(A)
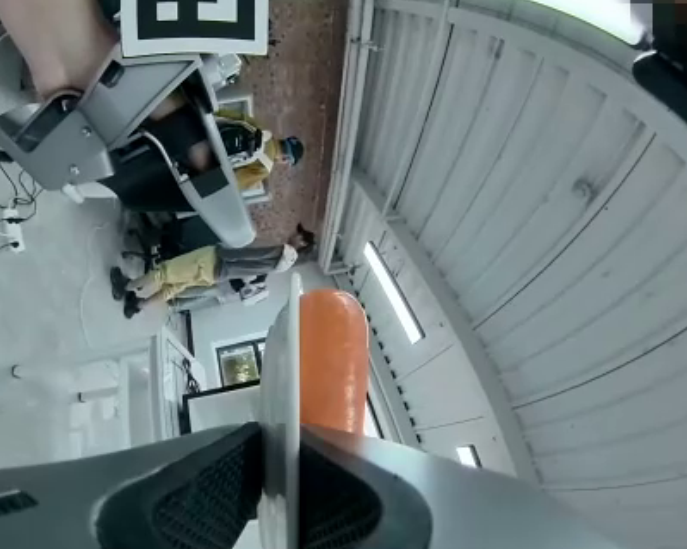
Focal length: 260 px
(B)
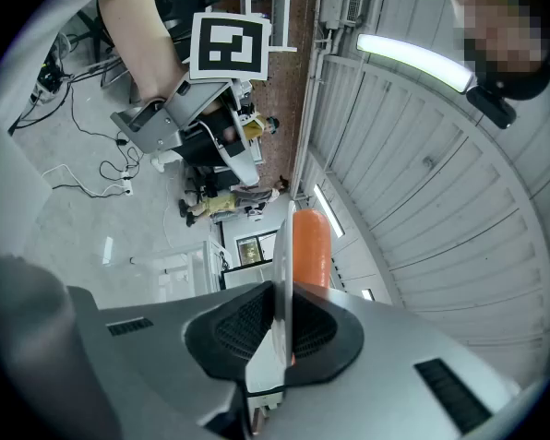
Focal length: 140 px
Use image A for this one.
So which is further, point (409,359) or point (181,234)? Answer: Point (409,359) lies farther out.
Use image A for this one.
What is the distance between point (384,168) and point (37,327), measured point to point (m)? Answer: They're about 3.35 m apart.
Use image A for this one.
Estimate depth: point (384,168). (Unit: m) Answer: Approximately 2.98 m.
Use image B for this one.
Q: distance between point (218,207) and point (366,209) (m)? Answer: I'd say 2.49 m.
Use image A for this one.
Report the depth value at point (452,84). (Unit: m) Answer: The camera is 1.86 m from point (452,84).
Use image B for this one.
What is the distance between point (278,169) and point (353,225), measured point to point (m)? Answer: I get 2.48 m.
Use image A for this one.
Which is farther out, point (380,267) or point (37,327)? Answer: Point (380,267) is further.
